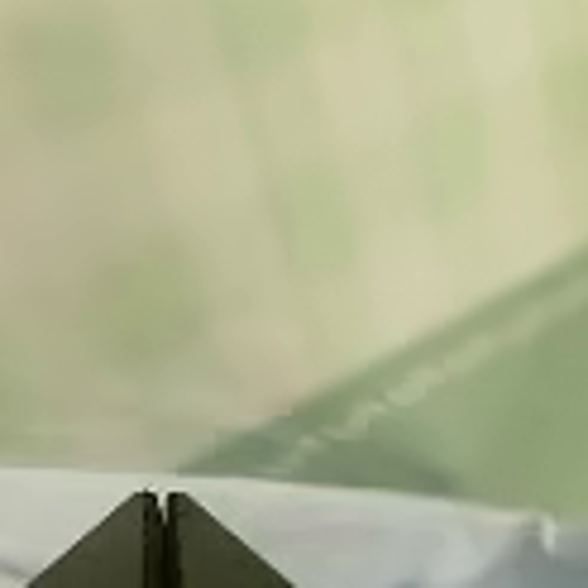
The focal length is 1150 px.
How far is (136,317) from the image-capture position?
1.323 feet

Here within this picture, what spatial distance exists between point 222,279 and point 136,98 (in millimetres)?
73

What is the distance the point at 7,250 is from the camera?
372 millimetres

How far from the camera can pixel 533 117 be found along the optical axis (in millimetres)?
518

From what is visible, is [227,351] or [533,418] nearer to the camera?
[227,351]

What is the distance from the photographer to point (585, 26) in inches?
21.03

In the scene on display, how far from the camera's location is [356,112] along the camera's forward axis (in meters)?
0.46

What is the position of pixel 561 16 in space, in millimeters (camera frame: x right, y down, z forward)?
(116, -121, 524)

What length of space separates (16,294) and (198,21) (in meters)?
0.12

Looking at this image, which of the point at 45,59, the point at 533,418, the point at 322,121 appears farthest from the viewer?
the point at 533,418

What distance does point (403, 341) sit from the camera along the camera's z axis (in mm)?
479

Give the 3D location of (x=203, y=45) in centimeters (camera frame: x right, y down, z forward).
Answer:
(-3.2, -8.9, 41.4)

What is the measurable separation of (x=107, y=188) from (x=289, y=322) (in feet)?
0.30

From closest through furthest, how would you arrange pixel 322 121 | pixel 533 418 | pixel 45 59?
pixel 45 59, pixel 322 121, pixel 533 418

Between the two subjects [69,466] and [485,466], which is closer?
[69,466]

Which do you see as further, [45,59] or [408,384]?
[408,384]

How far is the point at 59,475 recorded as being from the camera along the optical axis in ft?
1.28

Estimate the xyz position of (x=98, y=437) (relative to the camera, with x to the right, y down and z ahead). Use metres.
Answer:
(-0.069, 0.050, 0.398)

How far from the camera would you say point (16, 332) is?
0.38 meters

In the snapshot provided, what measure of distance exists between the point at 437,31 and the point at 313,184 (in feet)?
0.29

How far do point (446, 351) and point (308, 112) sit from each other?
0.12 meters

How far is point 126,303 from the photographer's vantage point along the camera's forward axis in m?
0.40

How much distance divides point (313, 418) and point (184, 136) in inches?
4.81
